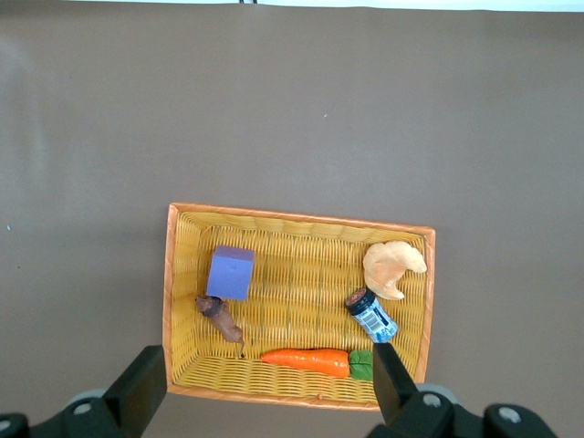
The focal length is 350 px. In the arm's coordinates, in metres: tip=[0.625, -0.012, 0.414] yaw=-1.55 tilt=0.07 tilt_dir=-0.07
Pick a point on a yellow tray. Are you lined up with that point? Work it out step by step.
Yellow tray: pixel (308, 255)
Spot straight below the gripper: (283, 245)
Gap right in the image ~ 0.041 m
Gap up in the image ~ -0.018 m
Image right, in the arm's axes = (cos(yaw), sin(yaw)) = (cos(-1.55), sin(-1.55)) = (0.021, -1.000)
Image up, in the arm's axes = (-sin(yaw), cos(yaw)) = (1.000, 0.021)
Move = gap right * image right + gap up * image up = 0.041 * (0.021, -1.000) + (-0.018) * (1.000, 0.021) = (-0.017, -0.041) m
New position = tip + move = (0.625, -0.012) + (-0.017, -0.041) = (0.608, -0.053) m
Distance to move = sqrt((-0.017)**2 + (-0.041)**2) = 0.044 m
Lined up (within 0.02 m)? 0.044 >= 0.02, so no
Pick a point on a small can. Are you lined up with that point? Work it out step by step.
Small can: pixel (363, 306)
Spot straight below the gripper: (283, 245)
Gap right in the image ~ 0.121 m
Gap up in the image ~ -0.092 m
Image right, in the arm's axes = (cos(yaw), sin(yaw)) = (cos(-1.55), sin(-1.55)) = (0.021, -1.000)
Image up, in the arm's axes = (-sin(yaw), cos(yaw)) = (1.000, 0.021)
Move = gap right * image right + gap up * image up = 0.121 * (0.021, -1.000) + (-0.092) * (1.000, 0.021) = (-0.089, -0.123) m
New position = tip + move = (0.625, -0.012) + (-0.089, -0.123) = (0.536, -0.135) m
Distance to move = sqrt((-0.089)**2 + (-0.123)**2) = 0.152 m
Lined up (within 0.02 m)? 0.152 >= 0.02, so no
